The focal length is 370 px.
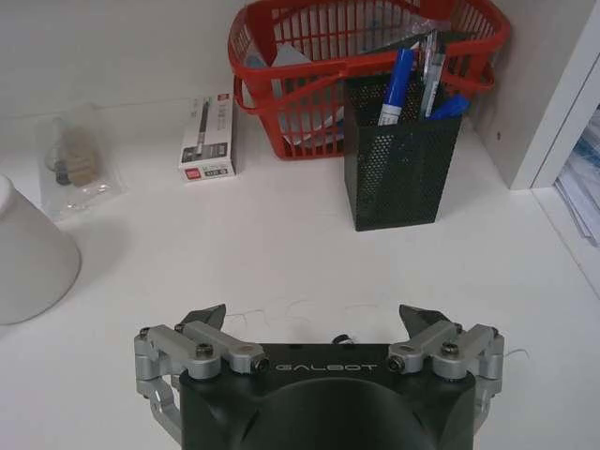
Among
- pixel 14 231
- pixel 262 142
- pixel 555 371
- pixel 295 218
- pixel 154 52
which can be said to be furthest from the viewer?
pixel 154 52

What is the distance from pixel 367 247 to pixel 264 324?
110 millimetres

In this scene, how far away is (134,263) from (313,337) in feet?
0.591

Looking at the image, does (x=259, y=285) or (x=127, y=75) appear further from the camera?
(x=127, y=75)

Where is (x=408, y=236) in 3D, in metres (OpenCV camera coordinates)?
(0.099, 0.008, 0.322)

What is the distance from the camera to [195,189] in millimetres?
393

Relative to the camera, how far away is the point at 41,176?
1.388 feet

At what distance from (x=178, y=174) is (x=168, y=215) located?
62mm

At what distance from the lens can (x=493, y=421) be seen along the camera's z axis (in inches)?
8.87

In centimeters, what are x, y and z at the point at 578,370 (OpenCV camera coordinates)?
(18.5, 9.3, 23.8)

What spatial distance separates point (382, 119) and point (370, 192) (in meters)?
0.060

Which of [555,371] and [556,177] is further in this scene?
[556,177]

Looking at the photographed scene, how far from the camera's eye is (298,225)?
13.58 inches

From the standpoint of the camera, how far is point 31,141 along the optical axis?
1.627ft

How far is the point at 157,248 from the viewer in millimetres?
345

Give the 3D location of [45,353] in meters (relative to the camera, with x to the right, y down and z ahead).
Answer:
(-0.197, 0.099, 0.286)

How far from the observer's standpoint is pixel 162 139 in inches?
18.16

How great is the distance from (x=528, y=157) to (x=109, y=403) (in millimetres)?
384

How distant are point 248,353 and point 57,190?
38.5 cm

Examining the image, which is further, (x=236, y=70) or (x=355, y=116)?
(x=236, y=70)

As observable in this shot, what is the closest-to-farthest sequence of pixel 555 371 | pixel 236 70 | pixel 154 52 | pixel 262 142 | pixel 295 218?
pixel 555 371, pixel 236 70, pixel 295 218, pixel 262 142, pixel 154 52

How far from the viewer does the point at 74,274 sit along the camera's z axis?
0.330 m

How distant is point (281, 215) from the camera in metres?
0.355
